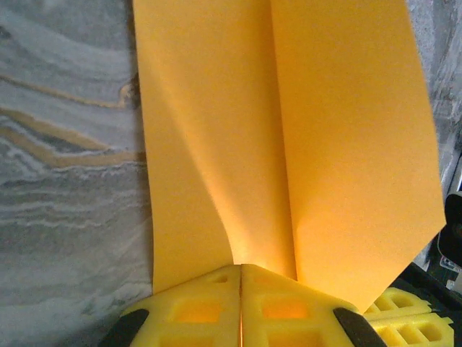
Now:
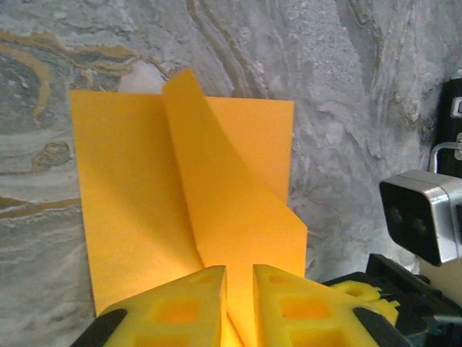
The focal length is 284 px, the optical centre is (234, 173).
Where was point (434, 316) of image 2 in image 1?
out of view
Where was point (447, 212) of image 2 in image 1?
out of view
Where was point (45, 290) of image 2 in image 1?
[110, 266]
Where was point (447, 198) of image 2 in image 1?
out of view
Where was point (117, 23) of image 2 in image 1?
out of view
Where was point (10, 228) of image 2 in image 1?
[82, 179]
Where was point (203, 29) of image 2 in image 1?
out of view
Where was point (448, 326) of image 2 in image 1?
out of view
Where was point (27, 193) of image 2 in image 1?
[108, 135]
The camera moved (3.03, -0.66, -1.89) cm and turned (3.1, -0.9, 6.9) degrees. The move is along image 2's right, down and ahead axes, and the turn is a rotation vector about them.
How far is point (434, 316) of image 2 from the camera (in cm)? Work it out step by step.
Match in image 1: out of view, so can't triangulate
Depth by eye ≈ 13.5 cm
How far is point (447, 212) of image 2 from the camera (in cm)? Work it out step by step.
Match in image 1: out of view, so can't triangulate
Depth by eye ≈ 13.3 cm
